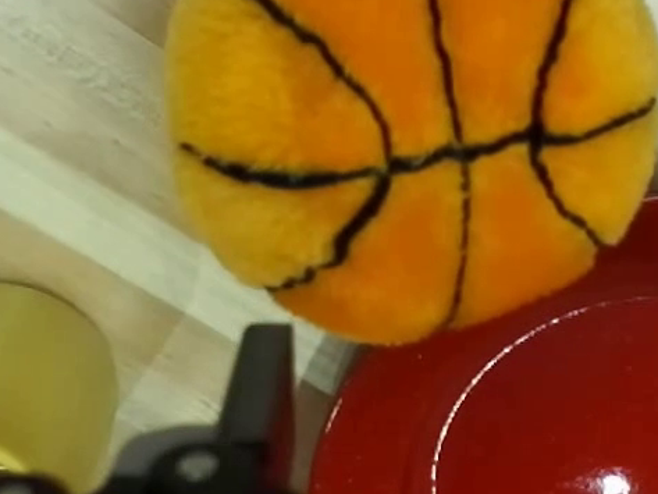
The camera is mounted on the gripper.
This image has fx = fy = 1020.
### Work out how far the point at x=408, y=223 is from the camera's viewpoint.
Roughly 25.0 cm.

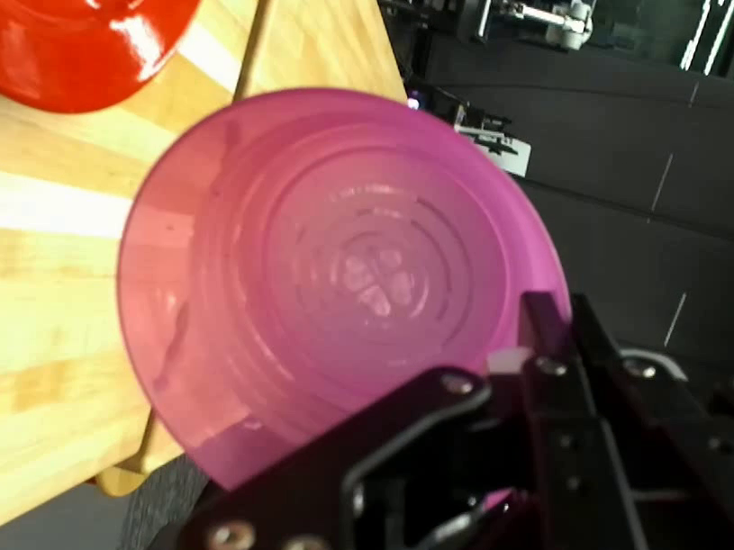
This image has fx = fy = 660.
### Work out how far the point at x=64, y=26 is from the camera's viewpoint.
Roughly 32.8 cm.

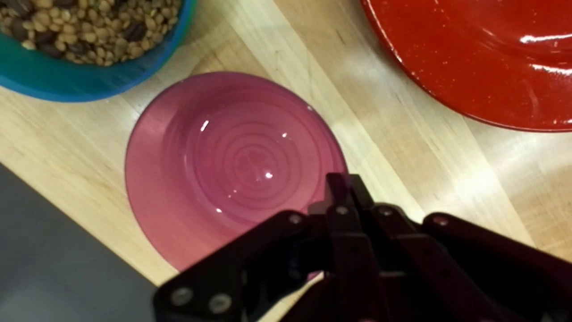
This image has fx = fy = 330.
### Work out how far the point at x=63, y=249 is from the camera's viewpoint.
Roughly 23.9 cm.

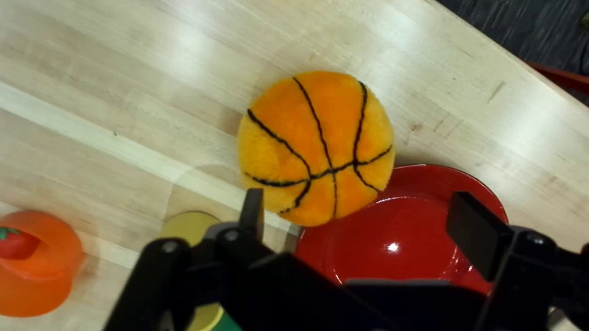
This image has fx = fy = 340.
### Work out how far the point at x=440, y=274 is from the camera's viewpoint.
Roughly 43.0 cm.

